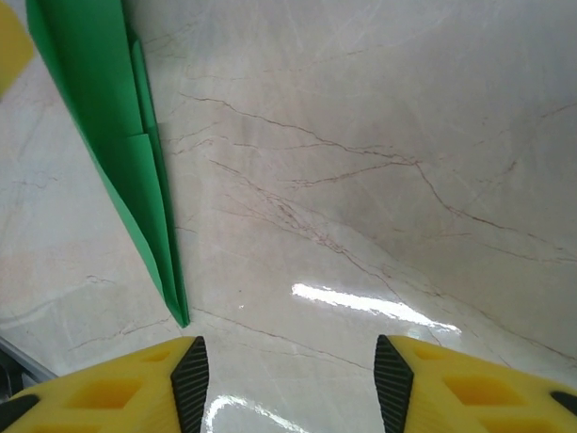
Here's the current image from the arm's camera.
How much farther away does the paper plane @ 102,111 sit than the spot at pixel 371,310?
~0.048 m.
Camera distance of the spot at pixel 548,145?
~0.088 m.
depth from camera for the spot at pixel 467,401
~0.071 m.
